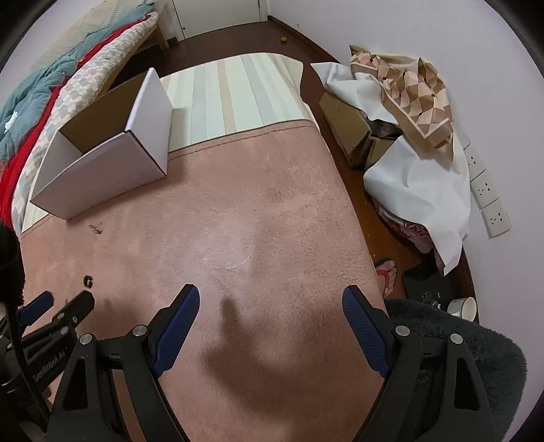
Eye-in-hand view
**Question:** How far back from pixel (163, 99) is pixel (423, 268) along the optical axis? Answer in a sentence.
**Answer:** My estimate is 36.5 cm.

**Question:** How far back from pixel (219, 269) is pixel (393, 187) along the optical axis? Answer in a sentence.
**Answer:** My estimate is 34.4 cm.

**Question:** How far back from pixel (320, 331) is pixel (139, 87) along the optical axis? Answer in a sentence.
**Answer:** My estimate is 3.3 cm.

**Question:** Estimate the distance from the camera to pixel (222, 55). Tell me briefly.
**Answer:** Looks like 103.9 cm.

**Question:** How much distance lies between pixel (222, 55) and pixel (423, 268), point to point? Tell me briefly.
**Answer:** approx 164.5 cm

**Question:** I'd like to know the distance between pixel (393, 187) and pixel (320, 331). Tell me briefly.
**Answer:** Around 51.0 cm.

